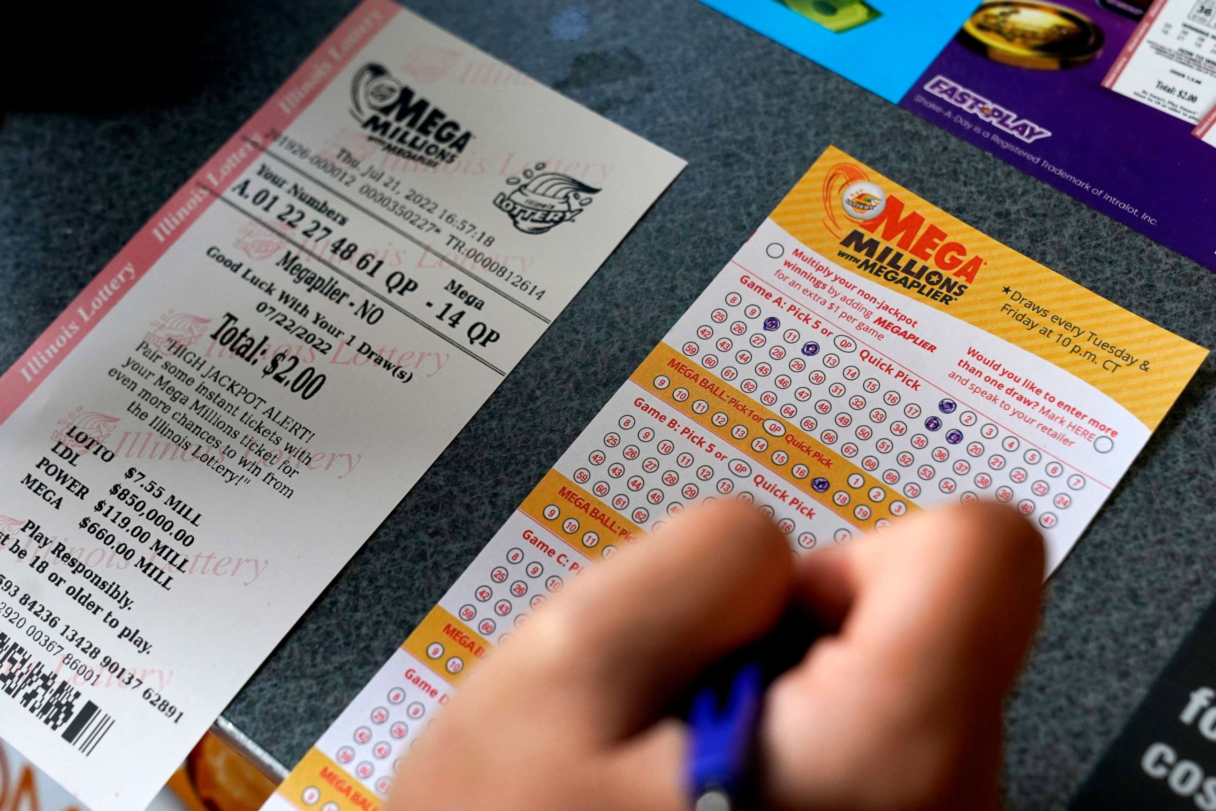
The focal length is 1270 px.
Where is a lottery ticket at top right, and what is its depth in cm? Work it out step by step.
Location: (892, 372)
Edge pixels: (634, 377), (1193, 372)
Apparent size = √((1193 - 634)² + (377 - 372)²) = 559 px
Real size ≈ 9.5 cm
Depth = focal length × real size / apparent size = 1270 × 9.5 / 559 = 21.6 cm
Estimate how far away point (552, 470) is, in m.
0.218
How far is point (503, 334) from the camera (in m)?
0.228
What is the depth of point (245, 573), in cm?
21.4
